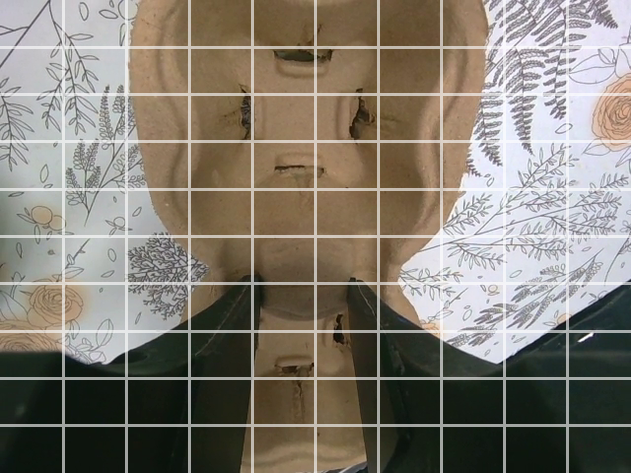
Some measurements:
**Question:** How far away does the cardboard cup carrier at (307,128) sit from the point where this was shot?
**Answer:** ~16.3 centimetres.

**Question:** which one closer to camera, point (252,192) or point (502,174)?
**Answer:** Point (252,192).

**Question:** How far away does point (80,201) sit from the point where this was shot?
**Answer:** ~19.0 centimetres.

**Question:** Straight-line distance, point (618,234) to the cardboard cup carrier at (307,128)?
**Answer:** ~21.5 centimetres.

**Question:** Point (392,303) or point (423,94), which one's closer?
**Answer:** Point (423,94).

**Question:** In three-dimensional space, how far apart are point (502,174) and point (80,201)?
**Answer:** ~22.2 centimetres.

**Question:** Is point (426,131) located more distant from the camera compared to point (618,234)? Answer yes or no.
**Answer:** No.

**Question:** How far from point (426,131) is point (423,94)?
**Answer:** ~1.2 centimetres.

